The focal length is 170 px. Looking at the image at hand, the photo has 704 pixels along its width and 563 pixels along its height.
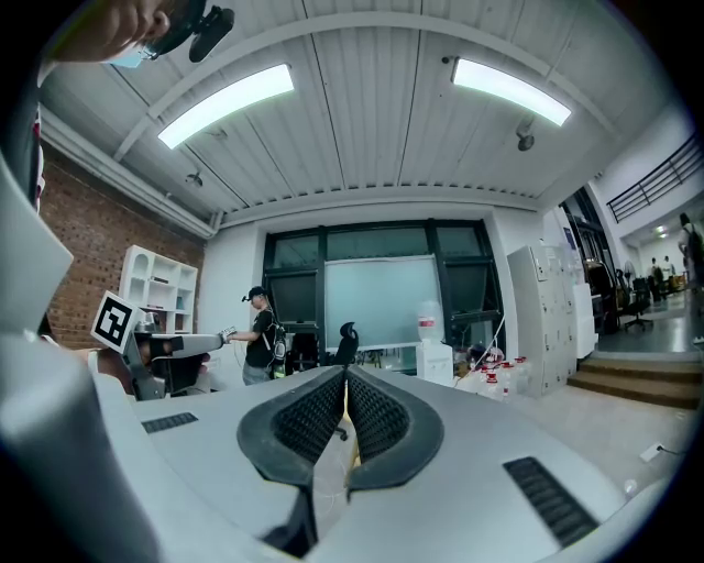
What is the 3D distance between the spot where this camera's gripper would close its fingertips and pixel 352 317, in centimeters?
215.3

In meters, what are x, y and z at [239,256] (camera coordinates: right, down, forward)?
(-1.645, -0.389, 2.219)

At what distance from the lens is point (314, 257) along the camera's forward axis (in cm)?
252.4

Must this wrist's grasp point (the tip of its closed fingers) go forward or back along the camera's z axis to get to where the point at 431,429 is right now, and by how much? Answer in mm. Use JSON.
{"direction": "back", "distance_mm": 53}

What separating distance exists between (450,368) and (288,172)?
9.238ft

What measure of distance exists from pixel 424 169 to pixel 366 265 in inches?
58.14

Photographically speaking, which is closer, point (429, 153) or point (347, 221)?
point (429, 153)

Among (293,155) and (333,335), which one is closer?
(293,155)

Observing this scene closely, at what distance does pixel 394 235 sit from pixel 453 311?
1.450 metres

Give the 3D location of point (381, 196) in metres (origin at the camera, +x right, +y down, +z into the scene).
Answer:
(0.435, -1.173, 2.085)

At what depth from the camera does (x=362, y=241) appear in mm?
2507

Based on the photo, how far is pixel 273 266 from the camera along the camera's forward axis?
8.428 feet

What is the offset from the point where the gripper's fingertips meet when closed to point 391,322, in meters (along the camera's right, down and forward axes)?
(0.569, 0.484, 2.047)

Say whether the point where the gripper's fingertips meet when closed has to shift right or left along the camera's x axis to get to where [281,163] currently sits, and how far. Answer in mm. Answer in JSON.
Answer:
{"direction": "left", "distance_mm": 775}

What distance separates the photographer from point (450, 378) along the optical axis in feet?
4.448

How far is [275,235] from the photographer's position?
102.53 inches

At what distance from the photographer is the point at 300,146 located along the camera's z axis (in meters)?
1.421

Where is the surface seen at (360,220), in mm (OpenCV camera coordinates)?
(167, -927, 2383)

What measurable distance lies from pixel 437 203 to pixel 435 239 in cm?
50.7

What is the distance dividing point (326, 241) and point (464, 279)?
218.0 centimetres

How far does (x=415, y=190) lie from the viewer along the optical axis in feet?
6.651

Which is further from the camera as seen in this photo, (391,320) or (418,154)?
(391,320)

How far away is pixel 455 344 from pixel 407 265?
148.6 centimetres

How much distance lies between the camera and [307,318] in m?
2.359

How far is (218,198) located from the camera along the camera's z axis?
1.933 metres
